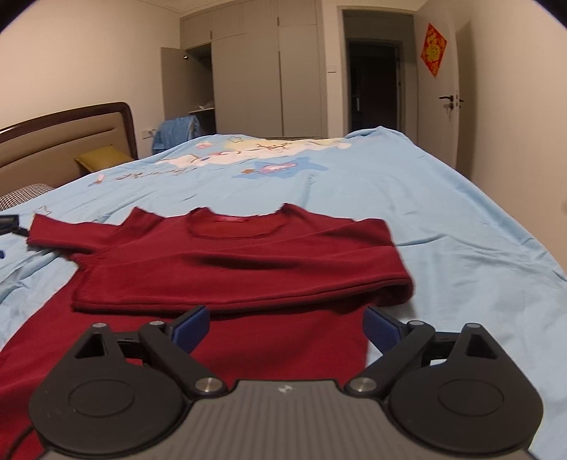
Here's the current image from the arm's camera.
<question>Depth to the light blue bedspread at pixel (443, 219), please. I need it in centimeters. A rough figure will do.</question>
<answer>Approximately 38 centimeters</answer>
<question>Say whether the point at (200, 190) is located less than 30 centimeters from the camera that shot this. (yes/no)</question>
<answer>No</answer>
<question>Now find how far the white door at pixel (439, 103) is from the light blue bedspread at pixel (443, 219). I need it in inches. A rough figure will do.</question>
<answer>Approximately 83 inches</answer>
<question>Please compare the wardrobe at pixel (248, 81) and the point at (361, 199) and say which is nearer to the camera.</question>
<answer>The point at (361, 199)</answer>
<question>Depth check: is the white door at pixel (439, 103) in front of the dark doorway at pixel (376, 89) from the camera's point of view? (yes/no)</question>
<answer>Yes</answer>
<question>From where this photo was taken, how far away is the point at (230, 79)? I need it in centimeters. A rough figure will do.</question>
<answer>Approximately 255 centimeters</answer>
